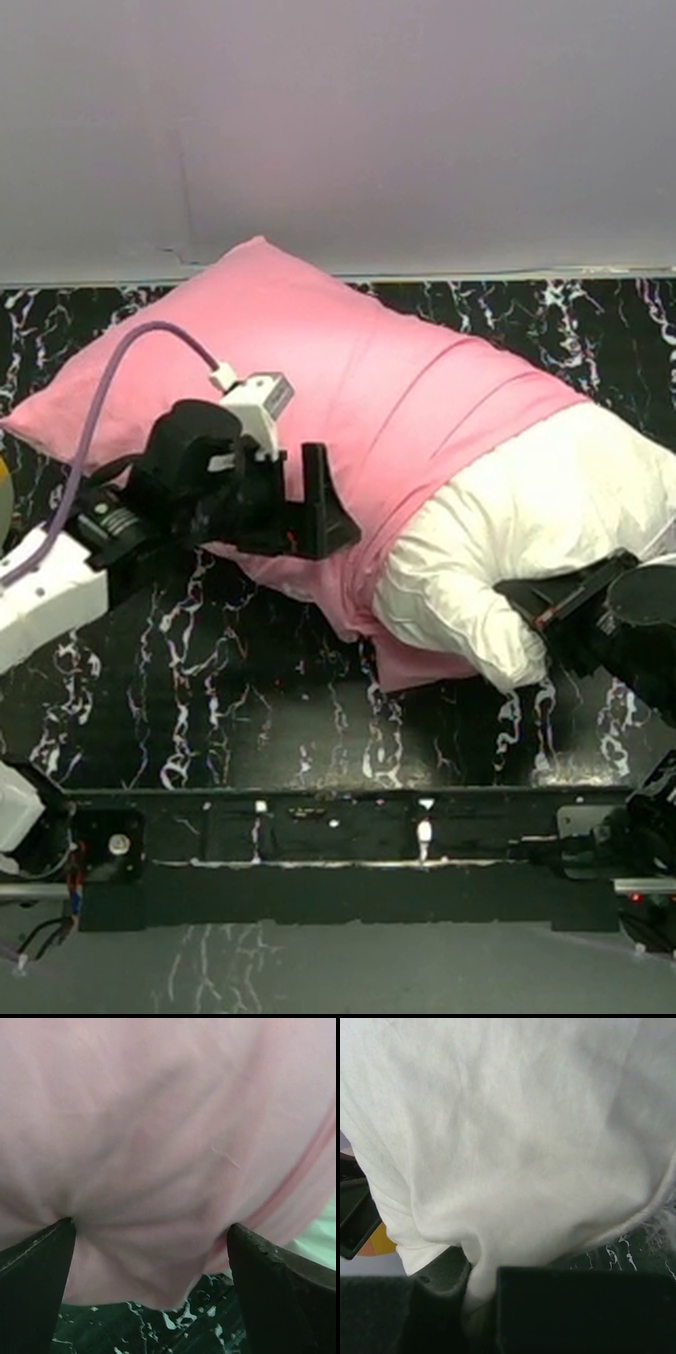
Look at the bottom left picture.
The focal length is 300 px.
Estimate how far from the lens the plain pink fabric pillowcase at column 106, row 1122 is. Reply in plain English.
=> I'd estimate 5.2 in.
Should the TCP slide left or right to align with the plain pink fabric pillowcase at column 106, row 1122? Reply in plain English.
=> Pretty sure it's left.
